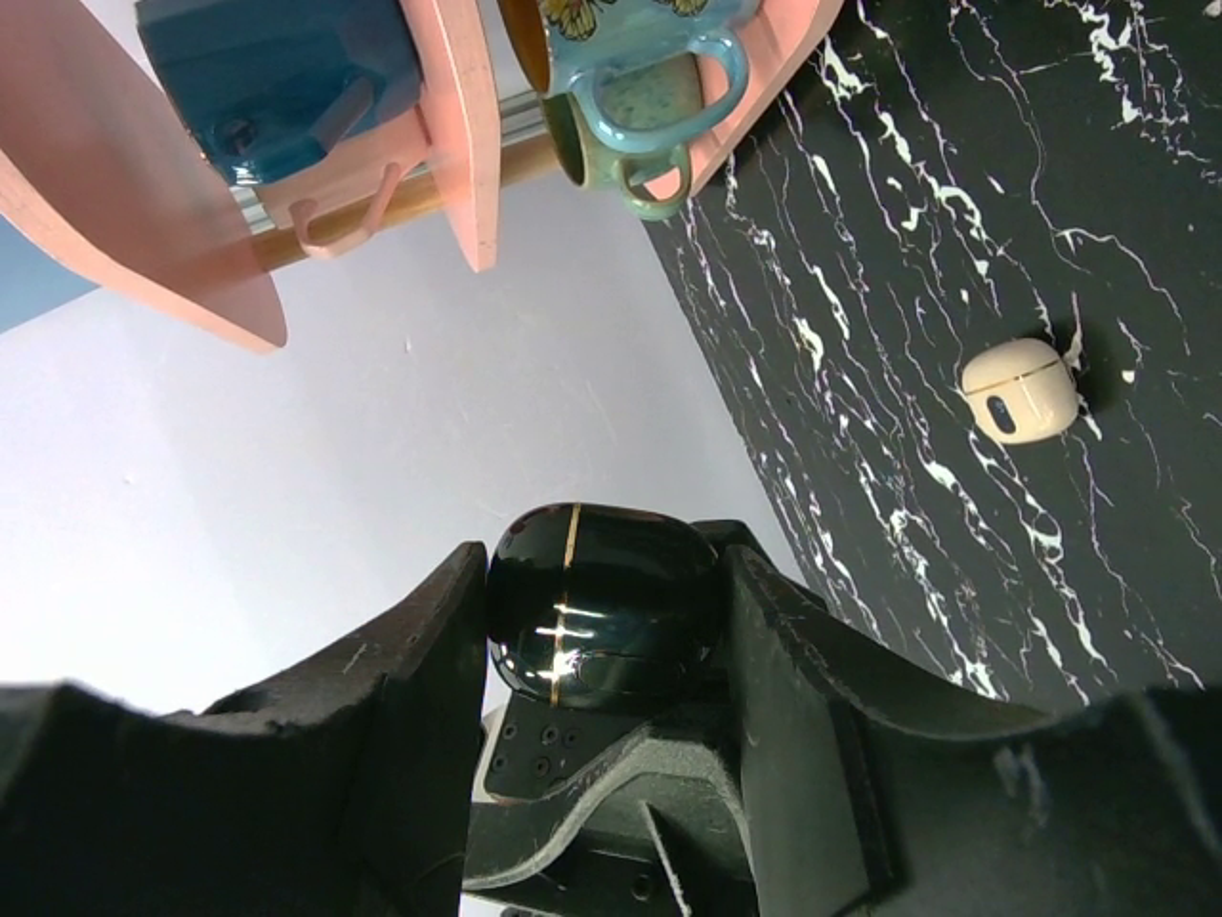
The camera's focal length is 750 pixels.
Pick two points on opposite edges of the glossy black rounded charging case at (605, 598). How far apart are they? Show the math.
Actual size ≈ 3.9 cm
Edge pixels: (597, 710), (613, 508)
Size in pixels = √((613 − 597)² + (710 − 508)²) = 203 px
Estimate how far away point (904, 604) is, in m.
0.557
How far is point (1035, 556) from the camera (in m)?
0.387
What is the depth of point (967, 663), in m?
0.502
